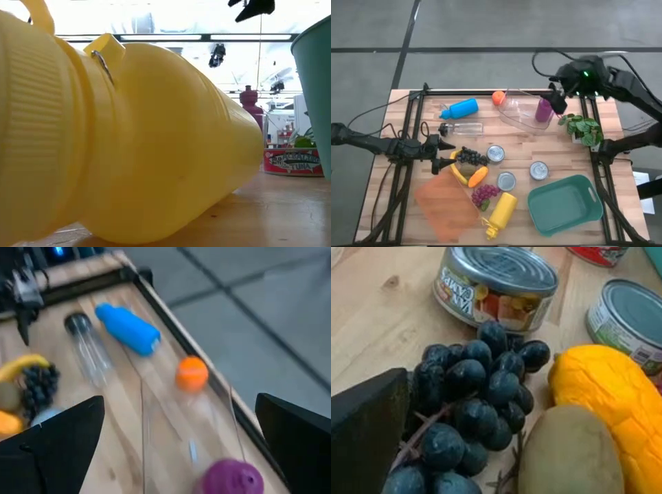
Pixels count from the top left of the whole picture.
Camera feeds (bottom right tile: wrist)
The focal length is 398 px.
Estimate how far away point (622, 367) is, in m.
0.233
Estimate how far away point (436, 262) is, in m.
0.319
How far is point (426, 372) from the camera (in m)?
0.189
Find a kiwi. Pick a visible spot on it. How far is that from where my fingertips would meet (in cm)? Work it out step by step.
Where the fingertips would meet: pixel (549, 383), depth ≈ 11.0 cm
Kiwi: pixel (570, 464), depth ≈ 17.6 cm
Ahead = object depth - fingertip depth = 17.6 - 11.0 = 6.6 cm
Right of the fingertips ≈ 1.6 cm
Down from the fingertips ≈ 4.8 cm
Total distance = √(ahead² + right² + down²) = √(6.6² + 1.6² + 4.8²) = 8.3 cm
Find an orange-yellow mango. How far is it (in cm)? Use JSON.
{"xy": [632, 413], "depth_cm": 21.2}
